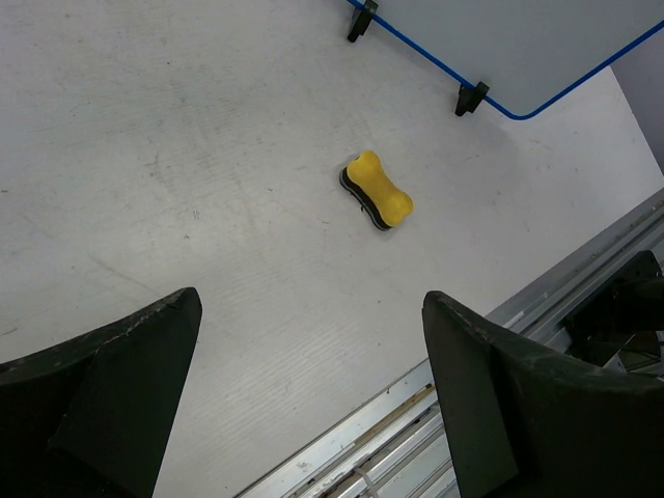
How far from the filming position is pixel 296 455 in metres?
0.320

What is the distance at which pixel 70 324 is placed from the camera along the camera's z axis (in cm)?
27.5

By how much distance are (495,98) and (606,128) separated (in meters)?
0.245

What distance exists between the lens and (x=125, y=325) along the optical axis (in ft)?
0.350

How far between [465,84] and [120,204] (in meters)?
0.365

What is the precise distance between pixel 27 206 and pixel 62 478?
26.5 cm

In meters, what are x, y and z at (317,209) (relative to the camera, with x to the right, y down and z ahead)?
(-0.006, -0.039, 0.366)

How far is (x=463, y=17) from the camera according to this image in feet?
1.327

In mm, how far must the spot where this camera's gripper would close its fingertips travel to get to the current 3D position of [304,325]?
197

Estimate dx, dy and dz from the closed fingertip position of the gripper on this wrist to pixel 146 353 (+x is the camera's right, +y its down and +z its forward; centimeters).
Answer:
(-4.2, 1.0, -4.0)

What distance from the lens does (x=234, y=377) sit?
312mm

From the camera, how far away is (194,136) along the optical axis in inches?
13.12

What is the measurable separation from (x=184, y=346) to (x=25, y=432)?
0.235 ft

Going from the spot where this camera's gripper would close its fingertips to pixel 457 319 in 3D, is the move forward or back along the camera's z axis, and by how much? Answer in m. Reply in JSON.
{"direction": "back", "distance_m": 0.039}

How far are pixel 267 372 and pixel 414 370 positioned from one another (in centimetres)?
14.0

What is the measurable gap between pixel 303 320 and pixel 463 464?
24.3 cm

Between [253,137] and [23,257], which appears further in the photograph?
[253,137]

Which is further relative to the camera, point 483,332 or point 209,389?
point 209,389

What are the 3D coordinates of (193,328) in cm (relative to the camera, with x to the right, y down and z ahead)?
(-4.8, 2.8, 14.8)

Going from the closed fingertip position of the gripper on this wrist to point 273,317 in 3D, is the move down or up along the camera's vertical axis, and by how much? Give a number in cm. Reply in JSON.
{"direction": "down", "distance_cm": 3.6}

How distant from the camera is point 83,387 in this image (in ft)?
0.267

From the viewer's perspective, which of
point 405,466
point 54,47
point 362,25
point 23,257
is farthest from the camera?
point 362,25

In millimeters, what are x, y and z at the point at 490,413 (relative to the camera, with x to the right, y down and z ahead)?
(36, 35, 87)

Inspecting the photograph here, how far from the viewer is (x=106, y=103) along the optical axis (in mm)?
311

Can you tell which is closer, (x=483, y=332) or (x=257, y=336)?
(x=483, y=332)

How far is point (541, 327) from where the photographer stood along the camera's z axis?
0.450m

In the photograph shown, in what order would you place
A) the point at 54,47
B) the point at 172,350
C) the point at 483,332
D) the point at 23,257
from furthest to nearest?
the point at 54,47, the point at 23,257, the point at 172,350, the point at 483,332
